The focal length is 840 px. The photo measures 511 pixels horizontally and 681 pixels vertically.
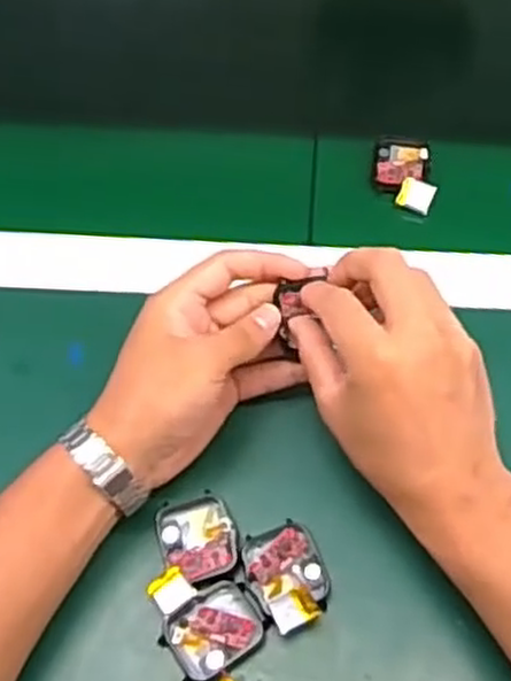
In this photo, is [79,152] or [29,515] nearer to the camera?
[29,515]

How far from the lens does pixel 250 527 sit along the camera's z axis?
434 mm

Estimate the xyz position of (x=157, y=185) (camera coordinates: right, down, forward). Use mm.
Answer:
(-148, -236, 1296)

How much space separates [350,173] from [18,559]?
32.1 cm

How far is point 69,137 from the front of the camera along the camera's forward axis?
48.02 inches

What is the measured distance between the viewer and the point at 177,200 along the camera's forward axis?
1.312 meters

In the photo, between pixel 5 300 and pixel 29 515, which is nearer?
pixel 29 515

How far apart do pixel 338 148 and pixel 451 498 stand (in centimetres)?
28.1

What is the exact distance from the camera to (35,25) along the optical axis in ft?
3.684

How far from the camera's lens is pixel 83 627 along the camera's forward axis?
16.22 inches

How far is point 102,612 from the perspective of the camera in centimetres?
41.6

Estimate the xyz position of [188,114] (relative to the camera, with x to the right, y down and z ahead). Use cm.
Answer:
(-9.7, -33.2, 124.8)

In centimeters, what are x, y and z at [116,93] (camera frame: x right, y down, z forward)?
(-19.5, -34.7, 120.6)

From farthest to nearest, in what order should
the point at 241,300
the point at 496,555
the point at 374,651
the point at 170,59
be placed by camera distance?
the point at 170,59
the point at 241,300
the point at 374,651
the point at 496,555

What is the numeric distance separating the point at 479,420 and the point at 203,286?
0.509 ft

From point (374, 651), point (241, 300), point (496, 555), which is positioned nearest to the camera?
point (496, 555)

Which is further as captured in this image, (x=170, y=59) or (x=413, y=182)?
(x=170, y=59)

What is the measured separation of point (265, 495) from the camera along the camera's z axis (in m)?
0.445

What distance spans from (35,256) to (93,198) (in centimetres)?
74.1

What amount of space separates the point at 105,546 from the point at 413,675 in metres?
0.165

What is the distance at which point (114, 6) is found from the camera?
113.1cm

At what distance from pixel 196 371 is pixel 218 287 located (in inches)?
2.13

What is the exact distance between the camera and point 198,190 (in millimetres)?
1295
